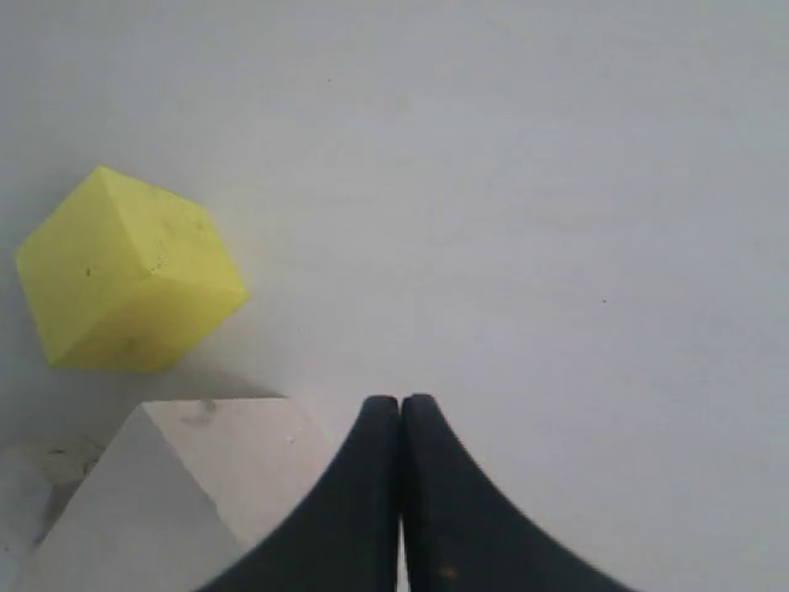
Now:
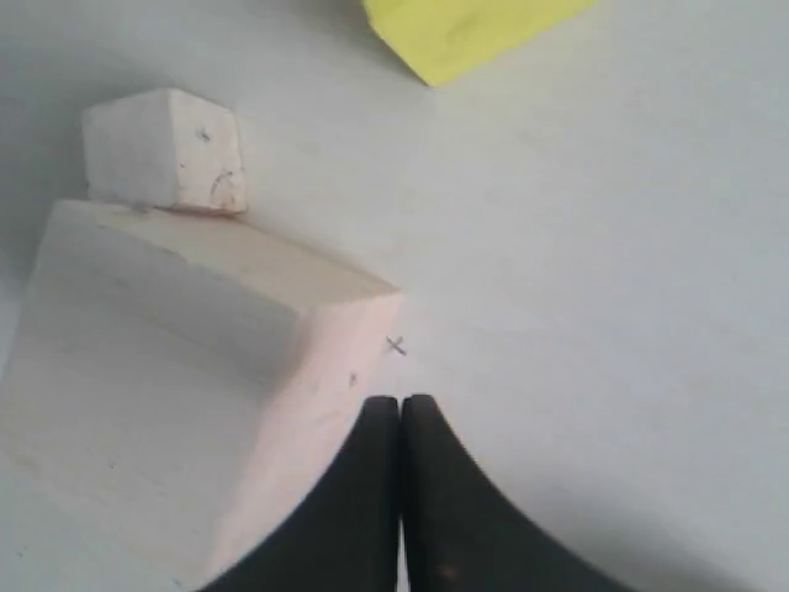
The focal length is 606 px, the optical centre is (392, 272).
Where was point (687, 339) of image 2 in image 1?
hidden
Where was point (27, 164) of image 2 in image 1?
out of view
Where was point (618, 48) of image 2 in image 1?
[238, 337]
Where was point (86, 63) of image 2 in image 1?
out of view
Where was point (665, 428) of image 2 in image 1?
out of view
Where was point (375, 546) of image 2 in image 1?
on the gripper
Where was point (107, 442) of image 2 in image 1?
out of view
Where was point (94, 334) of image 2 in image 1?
out of view
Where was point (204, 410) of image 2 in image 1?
out of view
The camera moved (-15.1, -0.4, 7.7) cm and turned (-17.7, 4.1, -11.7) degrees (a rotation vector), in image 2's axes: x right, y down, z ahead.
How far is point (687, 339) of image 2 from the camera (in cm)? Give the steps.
In image 1: hidden, so can't triangulate
Depth ≈ 18.1 cm
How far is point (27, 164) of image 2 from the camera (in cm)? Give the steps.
In image 1: out of view, so can't triangulate
Depth ≈ 27.5 cm
